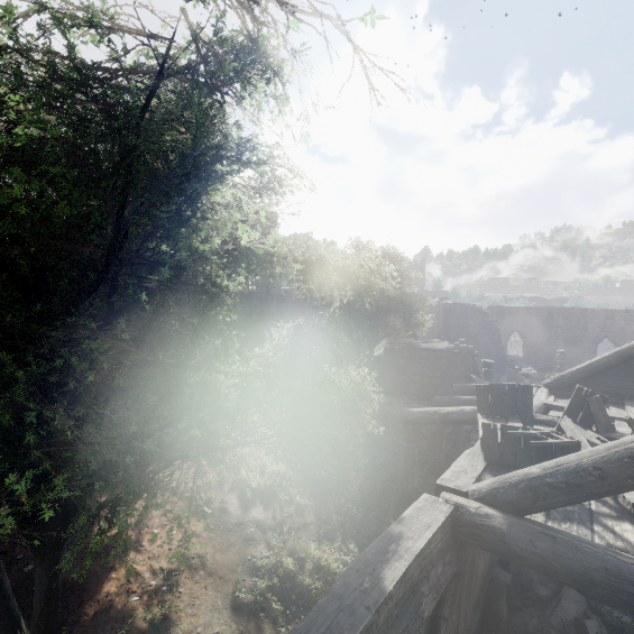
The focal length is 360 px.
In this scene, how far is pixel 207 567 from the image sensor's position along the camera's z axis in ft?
20.9

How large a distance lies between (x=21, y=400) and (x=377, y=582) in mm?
2875

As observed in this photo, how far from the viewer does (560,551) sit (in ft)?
11.5

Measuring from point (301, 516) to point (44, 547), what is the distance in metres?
5.21

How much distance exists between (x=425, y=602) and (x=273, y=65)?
16.3ft

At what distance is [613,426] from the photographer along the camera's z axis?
22.7ft

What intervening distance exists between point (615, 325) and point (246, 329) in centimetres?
3795

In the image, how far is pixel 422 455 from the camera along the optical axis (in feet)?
41.1

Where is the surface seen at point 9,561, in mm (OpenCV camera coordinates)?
(-4717, 3745, 5696)

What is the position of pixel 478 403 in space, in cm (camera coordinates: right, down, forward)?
(338, 180, 756)

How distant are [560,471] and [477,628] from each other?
15.2 ft

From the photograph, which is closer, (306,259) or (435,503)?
(306,259)

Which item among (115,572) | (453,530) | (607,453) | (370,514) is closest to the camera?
(607,453)

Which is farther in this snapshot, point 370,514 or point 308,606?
point 370,514

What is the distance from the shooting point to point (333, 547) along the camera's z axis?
7438 millimetres

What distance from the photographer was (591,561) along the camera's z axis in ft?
11.1

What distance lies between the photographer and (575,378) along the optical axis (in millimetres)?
11064

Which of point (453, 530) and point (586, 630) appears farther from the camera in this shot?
point (586, 630)

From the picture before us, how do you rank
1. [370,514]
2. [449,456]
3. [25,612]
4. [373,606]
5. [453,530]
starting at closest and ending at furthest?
1. [373,606]
2. [453,530]
3. [25,612]
4. [370,514]
5. [449,456]

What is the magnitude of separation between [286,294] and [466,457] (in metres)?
20.3

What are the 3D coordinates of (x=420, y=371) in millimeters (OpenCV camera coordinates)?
(5133, 2723, 17960)

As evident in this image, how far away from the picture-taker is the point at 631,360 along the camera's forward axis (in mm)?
10468

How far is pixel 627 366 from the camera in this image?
34.5ft
